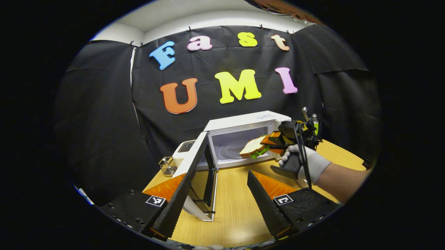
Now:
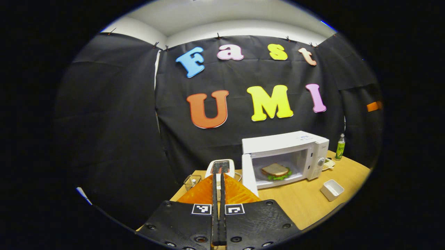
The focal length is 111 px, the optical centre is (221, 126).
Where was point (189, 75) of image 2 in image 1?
[161, 68]
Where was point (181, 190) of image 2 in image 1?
[158, 174]
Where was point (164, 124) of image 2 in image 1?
[141, 114]
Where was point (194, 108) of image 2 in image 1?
[167, 96]
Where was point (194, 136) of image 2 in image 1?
[168, 121]
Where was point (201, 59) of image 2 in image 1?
[172, 52]
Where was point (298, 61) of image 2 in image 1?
[269, 47]
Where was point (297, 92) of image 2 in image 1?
[266, 75]
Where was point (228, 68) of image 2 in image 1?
[198, 58]
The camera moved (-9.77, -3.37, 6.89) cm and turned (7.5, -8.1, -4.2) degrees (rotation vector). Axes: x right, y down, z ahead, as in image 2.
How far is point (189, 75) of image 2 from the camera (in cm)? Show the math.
Match in image 1: (161, 68)
Lens distortion: too large to triangulate
Depth by eye ≈ 76.6 cm
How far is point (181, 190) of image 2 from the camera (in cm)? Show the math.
Match in image 1: (158, 174)
Lens distortion: too large to triangulate
Depth by eye ≈ 47.1 cm
